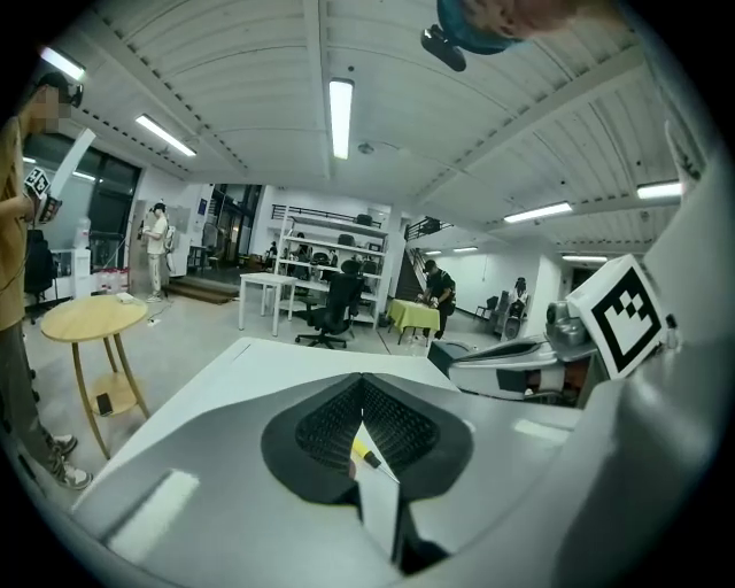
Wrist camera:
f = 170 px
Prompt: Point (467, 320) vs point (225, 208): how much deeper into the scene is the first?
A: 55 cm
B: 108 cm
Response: B

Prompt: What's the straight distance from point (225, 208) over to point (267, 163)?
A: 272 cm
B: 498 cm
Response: A

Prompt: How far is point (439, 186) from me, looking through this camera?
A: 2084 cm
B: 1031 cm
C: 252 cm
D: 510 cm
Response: C

